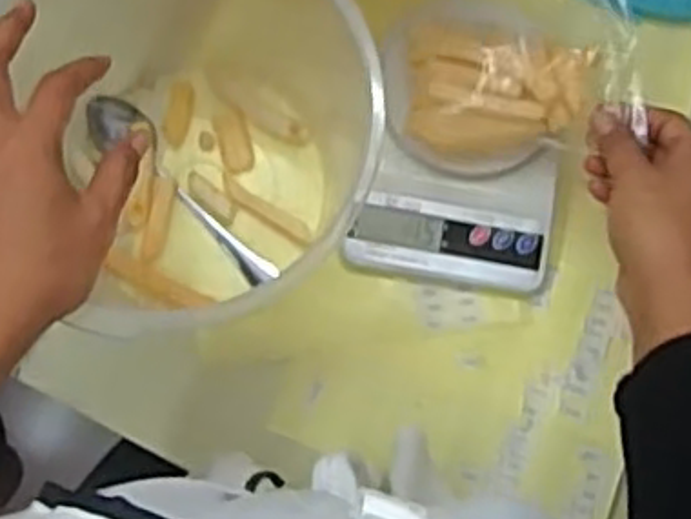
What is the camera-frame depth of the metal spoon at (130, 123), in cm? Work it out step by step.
Edge pixels: (91, 98), (257, 288)
Real size across the line of sight ≈ 16.2 cm
Size in the image = √((257 − 91)² + (288 − 98)²) = 252 px
Focal length ≈ 1080 px
Distance = focal length × real size / size in the image = 1080 × 16.2 / 252 = 69.4 cm
